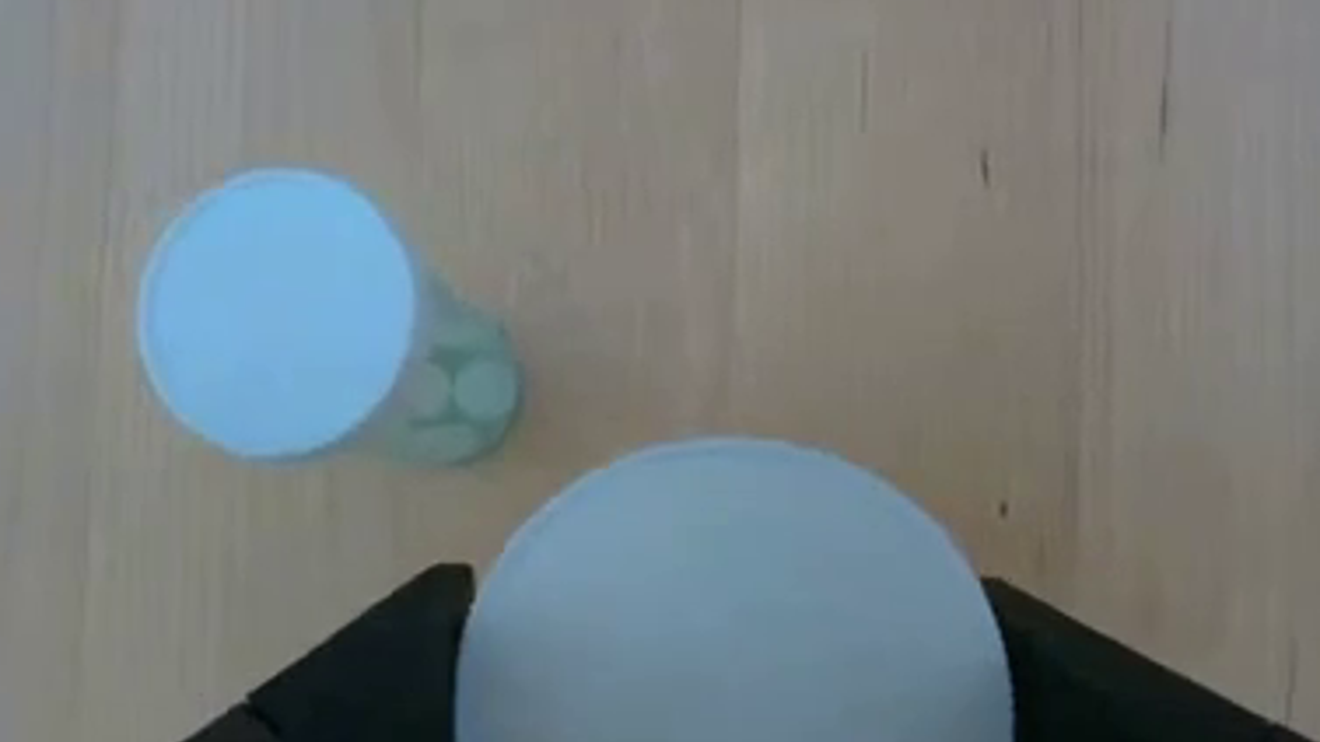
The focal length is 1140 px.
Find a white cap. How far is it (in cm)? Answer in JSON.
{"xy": [278, 323], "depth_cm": 10.3}
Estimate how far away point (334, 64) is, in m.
0.167
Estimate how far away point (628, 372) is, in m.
0.160
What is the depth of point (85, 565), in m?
0.166
